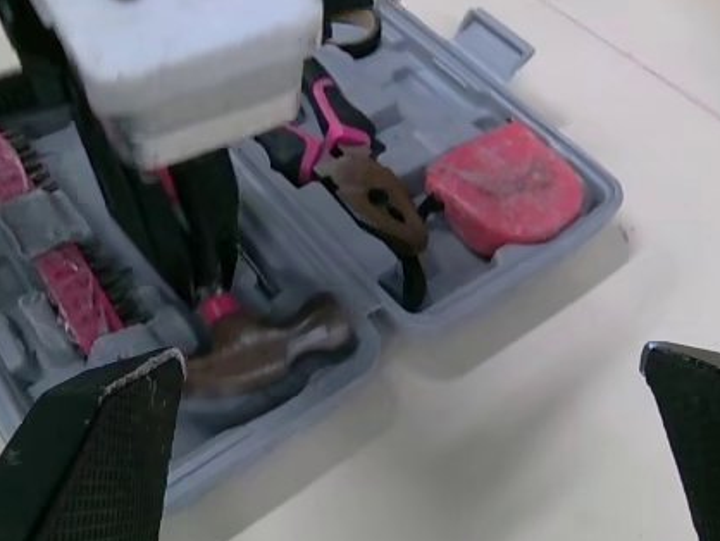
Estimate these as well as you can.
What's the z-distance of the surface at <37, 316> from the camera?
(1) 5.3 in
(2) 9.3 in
(2)
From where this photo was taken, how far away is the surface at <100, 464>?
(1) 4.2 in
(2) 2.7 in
(2)
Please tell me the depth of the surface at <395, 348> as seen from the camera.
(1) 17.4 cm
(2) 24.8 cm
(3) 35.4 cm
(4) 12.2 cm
(2)
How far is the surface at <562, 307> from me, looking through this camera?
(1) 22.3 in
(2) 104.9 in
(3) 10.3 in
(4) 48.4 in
(3)
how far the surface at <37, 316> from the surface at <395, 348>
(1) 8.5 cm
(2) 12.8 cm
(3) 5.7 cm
(2)
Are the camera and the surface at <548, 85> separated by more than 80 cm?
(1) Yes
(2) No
(2)
